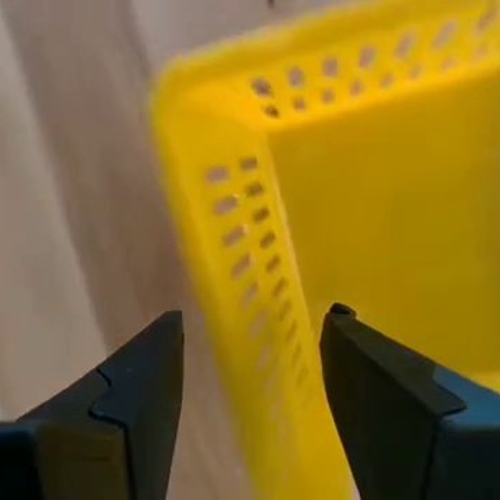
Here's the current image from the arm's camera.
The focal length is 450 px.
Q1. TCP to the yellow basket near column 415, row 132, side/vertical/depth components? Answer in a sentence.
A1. Go 47 millimetres to the right, 43 millimetres up and 35 millimetres forward.

